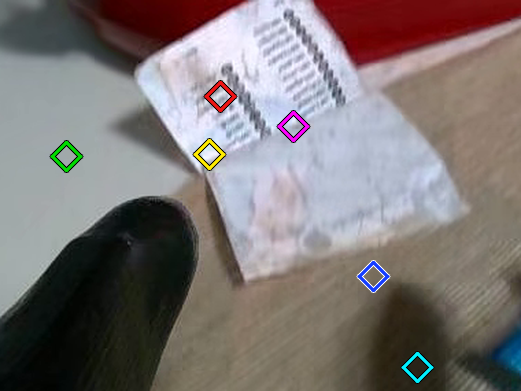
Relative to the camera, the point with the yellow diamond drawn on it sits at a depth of 7.4 inches.
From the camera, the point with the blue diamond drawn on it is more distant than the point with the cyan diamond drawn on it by 0.8 inches.
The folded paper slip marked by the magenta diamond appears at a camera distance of 7.5 inches.
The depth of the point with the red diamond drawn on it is 7.6 inches.
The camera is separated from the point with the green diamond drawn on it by 8.0 inches.
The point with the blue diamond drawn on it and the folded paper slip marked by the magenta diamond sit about 2.5 inches from each other.
